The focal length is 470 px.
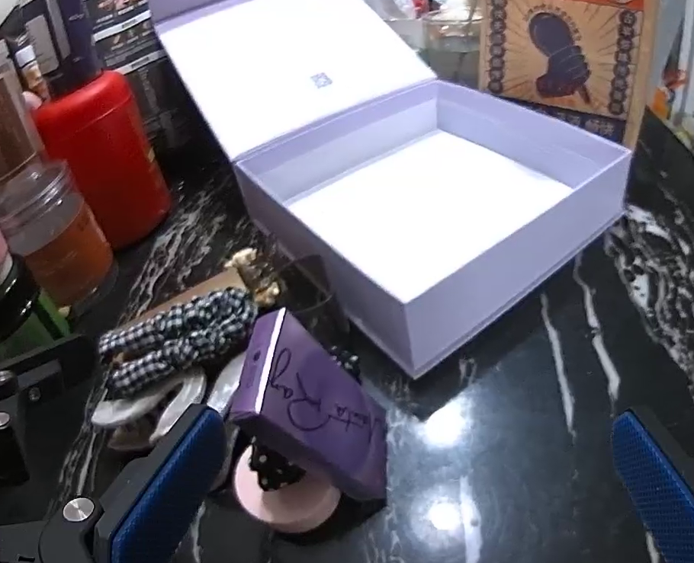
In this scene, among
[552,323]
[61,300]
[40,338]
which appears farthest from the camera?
[61,300]

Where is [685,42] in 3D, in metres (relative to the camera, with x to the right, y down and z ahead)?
(1.396, -1.030, 1.411)

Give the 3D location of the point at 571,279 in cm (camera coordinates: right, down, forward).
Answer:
(15.0, -0.1, 29.0)

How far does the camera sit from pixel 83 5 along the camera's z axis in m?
0.312

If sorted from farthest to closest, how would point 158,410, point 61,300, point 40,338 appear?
point 61,300 → point 40,338 → point 158,410

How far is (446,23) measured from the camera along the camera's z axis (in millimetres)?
500

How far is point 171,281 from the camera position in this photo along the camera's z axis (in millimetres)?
369

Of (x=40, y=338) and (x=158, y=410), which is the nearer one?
(x=158, y=410)

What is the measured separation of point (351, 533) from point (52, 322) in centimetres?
27.2

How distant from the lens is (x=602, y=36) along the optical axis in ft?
1.015

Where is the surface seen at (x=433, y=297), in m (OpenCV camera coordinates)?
(0.043, 0.008, 0.231)

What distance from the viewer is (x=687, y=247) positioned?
0.286 m

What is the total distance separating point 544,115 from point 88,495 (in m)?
0.467

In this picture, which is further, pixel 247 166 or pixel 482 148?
pixel 482 148

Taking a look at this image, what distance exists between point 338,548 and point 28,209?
1.018ft

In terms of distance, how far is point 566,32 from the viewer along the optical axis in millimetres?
327

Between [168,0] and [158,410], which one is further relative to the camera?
[168,0]

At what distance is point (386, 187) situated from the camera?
0.402 meters

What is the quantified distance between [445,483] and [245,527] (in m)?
0.104

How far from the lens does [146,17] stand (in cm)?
41.7

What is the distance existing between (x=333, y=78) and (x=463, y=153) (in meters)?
0.144

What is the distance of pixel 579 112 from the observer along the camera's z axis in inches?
14.33

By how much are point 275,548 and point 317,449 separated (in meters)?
0.074
